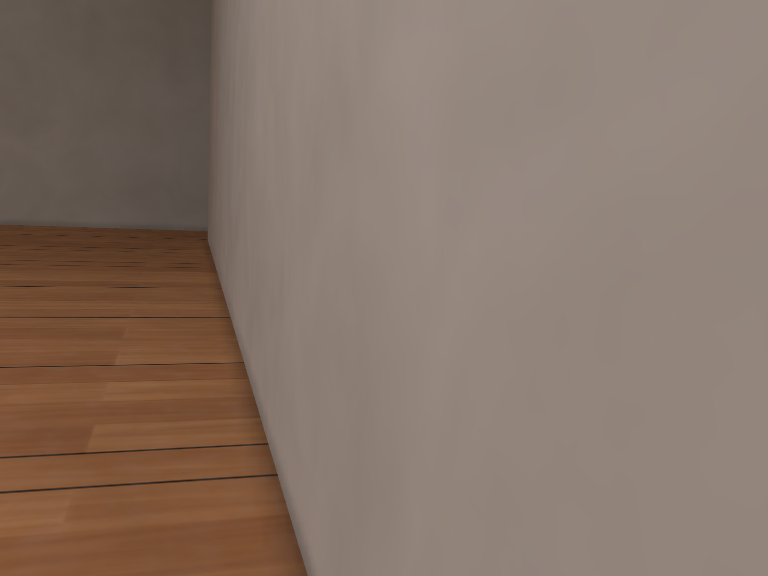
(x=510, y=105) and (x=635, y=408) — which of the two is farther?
(x=510, y=105)

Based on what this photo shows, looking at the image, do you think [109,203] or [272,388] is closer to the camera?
[272,388]

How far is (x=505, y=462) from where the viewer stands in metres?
0.314

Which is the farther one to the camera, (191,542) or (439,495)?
(191,542)

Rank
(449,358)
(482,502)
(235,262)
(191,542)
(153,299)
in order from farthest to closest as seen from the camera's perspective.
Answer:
(153,299)
(235,262)
(191,542)
(449,358)
(482,502)

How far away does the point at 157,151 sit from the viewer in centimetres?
428.6

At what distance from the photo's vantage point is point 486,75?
33.8 centimetres

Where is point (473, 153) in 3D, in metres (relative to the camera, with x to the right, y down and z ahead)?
(0.045, -0.068, 0.352)

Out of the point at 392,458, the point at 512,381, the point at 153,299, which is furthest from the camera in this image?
the point at 153,299

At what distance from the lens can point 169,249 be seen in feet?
11.406

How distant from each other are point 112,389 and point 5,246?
7.432ft

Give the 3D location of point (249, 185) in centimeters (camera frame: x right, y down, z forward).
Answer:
(-29.3, -22.3, 152.5)

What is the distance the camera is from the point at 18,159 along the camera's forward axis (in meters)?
4.088

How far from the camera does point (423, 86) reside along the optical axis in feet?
1.398

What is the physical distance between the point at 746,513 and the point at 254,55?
1.421 meters

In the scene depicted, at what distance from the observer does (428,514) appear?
41.0 centimetres

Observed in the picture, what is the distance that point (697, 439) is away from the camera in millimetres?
198

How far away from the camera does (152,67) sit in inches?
165.17

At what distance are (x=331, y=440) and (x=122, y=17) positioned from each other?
4117 mm

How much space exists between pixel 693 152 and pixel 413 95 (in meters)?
0.267

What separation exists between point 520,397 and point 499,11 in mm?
177

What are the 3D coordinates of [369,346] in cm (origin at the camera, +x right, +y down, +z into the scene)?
(-1.1, 4.5, 54.2)

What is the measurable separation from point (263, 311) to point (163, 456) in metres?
0.299
